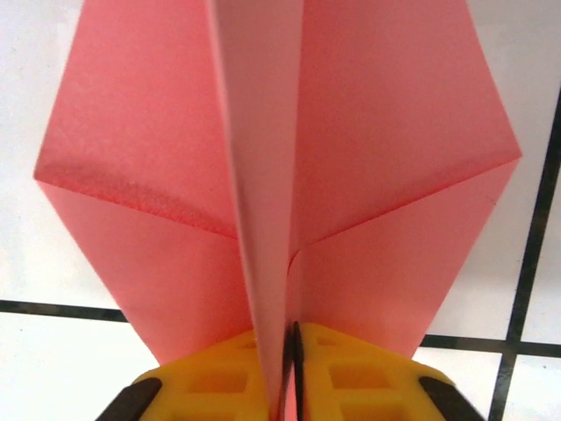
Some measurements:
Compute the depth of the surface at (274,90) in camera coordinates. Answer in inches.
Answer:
That's 2.7 inches.
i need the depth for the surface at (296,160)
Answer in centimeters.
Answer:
7.6 centimeters or so.
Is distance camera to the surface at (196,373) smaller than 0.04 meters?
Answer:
no
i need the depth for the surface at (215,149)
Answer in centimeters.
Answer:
Around 7.6 centimeters.
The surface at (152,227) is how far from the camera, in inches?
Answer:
I'd say 3.1 inches.
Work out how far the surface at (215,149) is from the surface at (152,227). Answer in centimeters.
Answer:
roughly 2.3 centimeters
